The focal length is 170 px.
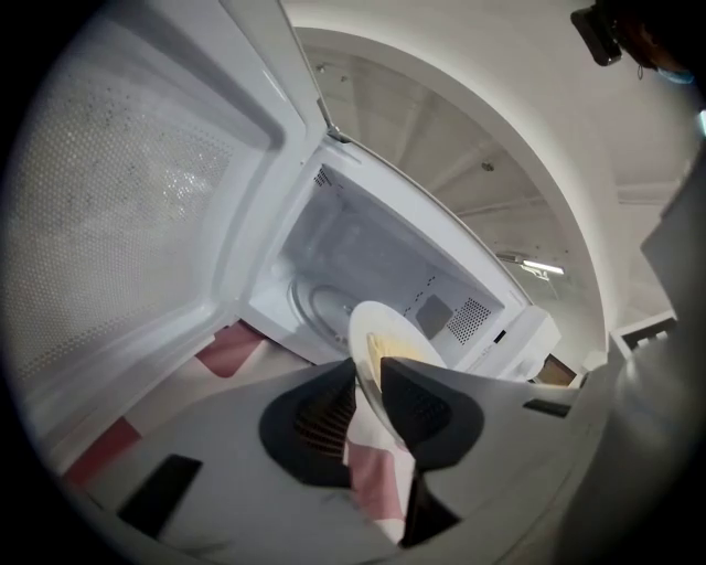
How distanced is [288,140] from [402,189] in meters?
0.103

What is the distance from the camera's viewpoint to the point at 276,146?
8.6 centimetres

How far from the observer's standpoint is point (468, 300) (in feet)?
0.808

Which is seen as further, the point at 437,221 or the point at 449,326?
the point at 449,326

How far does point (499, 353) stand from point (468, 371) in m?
0.051

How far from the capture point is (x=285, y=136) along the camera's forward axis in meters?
0.083

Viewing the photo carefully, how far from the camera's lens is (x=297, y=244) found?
0.308m

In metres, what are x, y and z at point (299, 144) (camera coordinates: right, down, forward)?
(-0.046, -0.099, 0.099)

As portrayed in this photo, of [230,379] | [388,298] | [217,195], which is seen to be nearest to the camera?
[217,195]

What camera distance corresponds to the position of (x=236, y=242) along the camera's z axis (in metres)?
0.113

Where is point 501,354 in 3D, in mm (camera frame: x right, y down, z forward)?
(194, 107, 177)

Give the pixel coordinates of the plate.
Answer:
(387,337)

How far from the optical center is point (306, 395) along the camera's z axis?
2.42 inches

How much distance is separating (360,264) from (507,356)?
0.354 m

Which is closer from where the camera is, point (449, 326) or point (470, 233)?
point (470, 233)

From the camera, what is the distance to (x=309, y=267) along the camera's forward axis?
1.197 ft

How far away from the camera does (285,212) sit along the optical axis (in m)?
0.143

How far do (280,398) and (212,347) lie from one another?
5.87 inches
